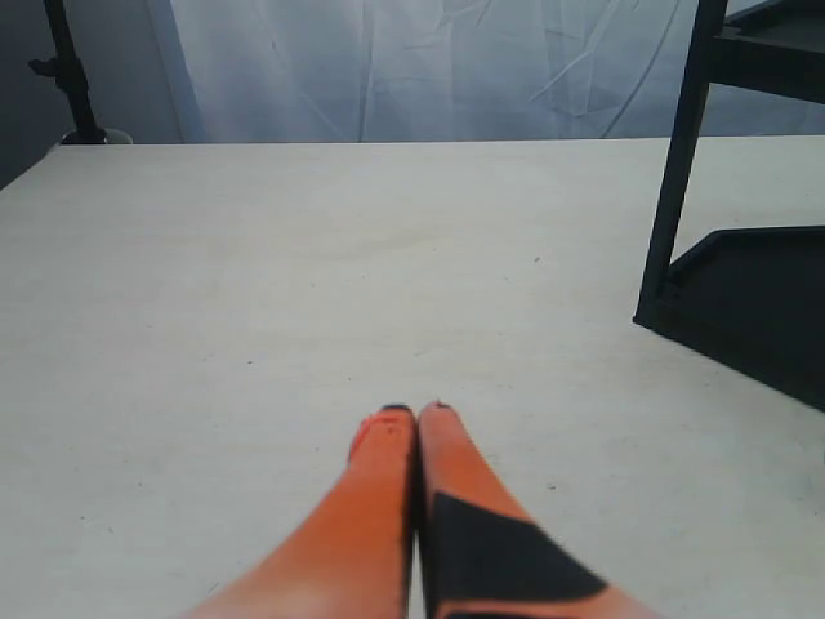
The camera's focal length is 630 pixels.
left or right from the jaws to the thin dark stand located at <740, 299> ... Right.
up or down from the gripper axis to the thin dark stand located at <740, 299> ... Down.
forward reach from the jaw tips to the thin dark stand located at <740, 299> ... 0.29 m.
